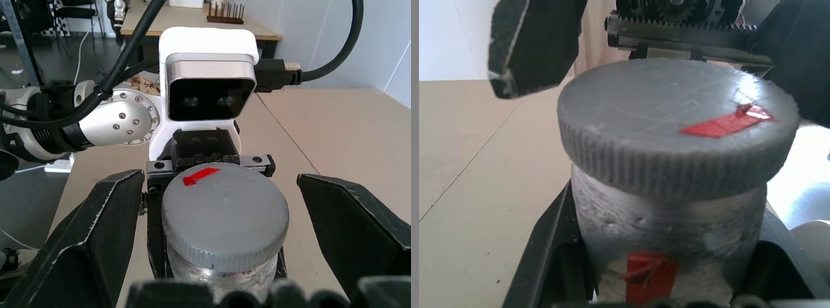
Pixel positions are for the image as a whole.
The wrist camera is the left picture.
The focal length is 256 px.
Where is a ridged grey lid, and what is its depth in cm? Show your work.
Position in the image: (224, 211)
Edges: (162, 217), (288, 217)
Span in the image = 288 − 162 = 126 px
Real span ≈ 4.3 cm
Depth = focal length × real span ÷ span in the image = 256 × 4.3 ÷ 126 = 8.7 cm
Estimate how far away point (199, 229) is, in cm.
7.9
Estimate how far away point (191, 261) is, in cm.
7.7
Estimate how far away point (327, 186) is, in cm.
8.3
